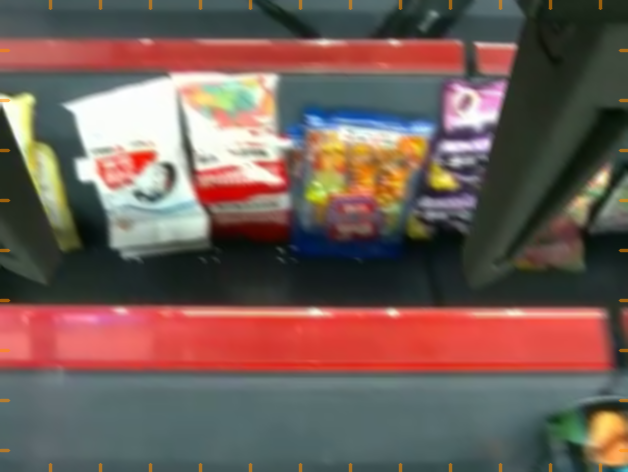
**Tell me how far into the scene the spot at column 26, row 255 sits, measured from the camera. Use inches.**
4.4

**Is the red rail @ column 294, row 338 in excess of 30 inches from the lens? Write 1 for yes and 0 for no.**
0

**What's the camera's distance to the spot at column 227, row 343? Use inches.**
13.4

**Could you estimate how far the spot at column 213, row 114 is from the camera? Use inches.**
25.6

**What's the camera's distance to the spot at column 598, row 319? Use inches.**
14.1

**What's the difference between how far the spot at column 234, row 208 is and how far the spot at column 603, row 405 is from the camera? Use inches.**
14.2

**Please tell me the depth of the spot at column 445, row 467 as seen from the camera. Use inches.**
18.2

